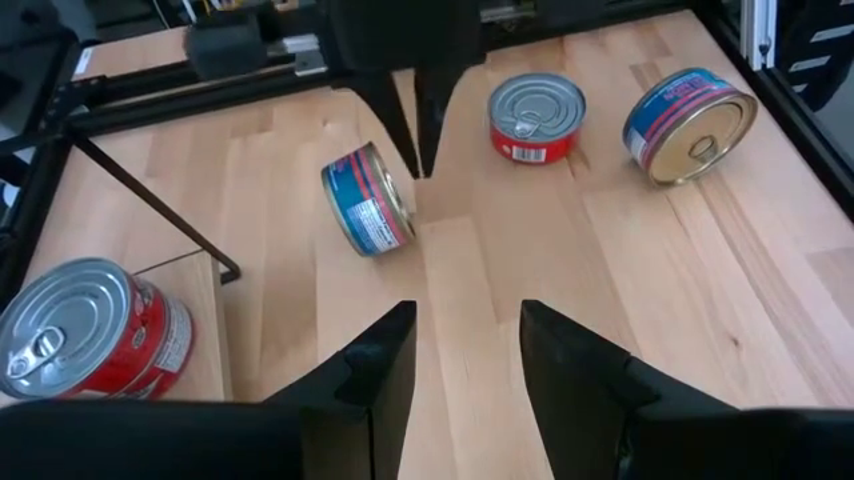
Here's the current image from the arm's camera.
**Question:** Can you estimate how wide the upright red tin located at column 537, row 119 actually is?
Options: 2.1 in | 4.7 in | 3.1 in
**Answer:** 3.1 in

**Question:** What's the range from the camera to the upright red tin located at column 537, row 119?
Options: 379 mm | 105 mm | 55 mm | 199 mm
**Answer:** 379 mm

